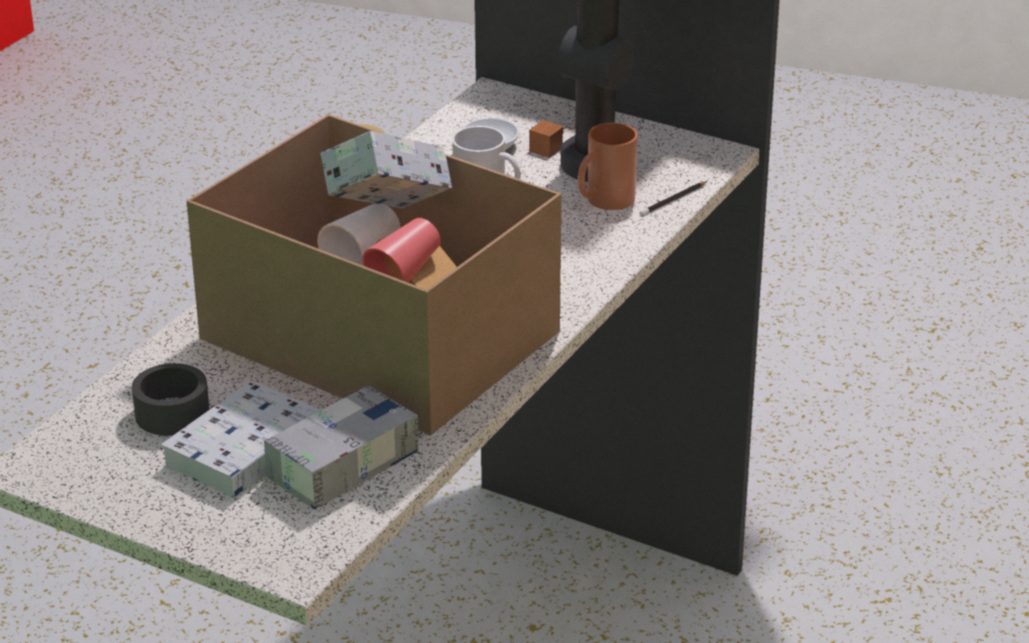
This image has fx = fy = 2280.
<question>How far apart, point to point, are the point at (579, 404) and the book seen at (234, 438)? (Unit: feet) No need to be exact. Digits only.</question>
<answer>4</answer>
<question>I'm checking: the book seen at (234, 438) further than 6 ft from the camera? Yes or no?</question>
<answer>yes</answer>
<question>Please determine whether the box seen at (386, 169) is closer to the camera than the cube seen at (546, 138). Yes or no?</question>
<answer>yes</answer>
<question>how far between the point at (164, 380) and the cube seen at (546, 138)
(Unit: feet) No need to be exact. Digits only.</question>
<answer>3</answer>
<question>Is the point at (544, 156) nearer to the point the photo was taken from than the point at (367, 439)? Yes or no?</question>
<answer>no</answer>
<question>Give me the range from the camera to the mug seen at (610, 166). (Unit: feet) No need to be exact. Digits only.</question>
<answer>11</answer>
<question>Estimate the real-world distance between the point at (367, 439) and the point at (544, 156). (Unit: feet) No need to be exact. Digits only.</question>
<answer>3</answer>
